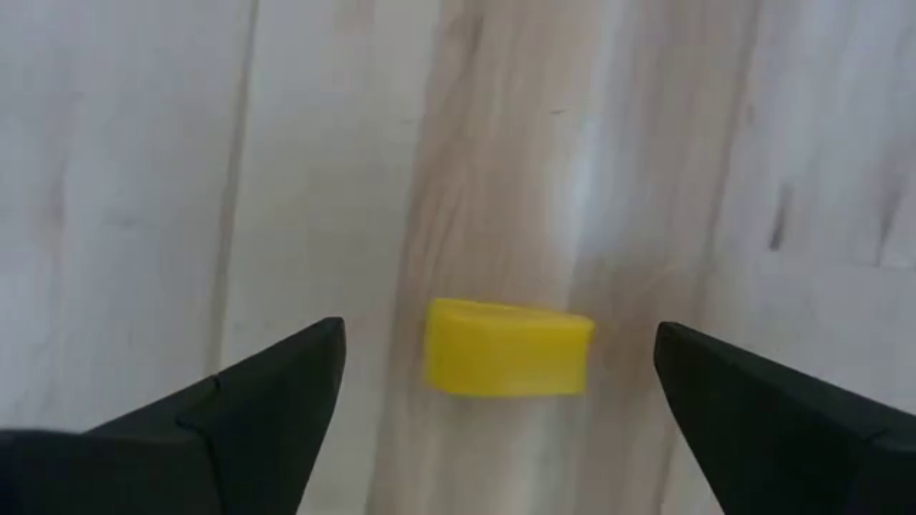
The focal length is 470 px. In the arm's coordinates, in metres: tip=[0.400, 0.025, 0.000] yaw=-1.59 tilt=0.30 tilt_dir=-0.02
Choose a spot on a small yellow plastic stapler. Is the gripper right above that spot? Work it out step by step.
Small yellow plastic stapler: at (508, 348)
Where the gripper would land: (503, 338)
Error right in the picture: about 0.001 m
Error up in the picture: about 0.000 m
Picture right, in the arm's axes = (cos(yaw), sin(yaw)) = (cos(-1.59), sin(-1.59)) = (-0.019, -1.000)
Picture up, in the arm's axes = (-sin(yaw), cos(yaw)) = (1.000, -0.019)
Move = error right * picture right + error up * picture up = 0.001 * (-0.019, -1.000) + 0.000 * (1.000, -0.019) = (0.000, -0.001) m
New position = tip + move = (0.400, 0.025) + (0.000, -0.001) = (0.400, 0.024) m
Distance to move = sqrt(0.000^2 + (-0.001)^2) = 0.001 m
Lined up (within 0.02 m)? 0.001 < 0.02, so yes
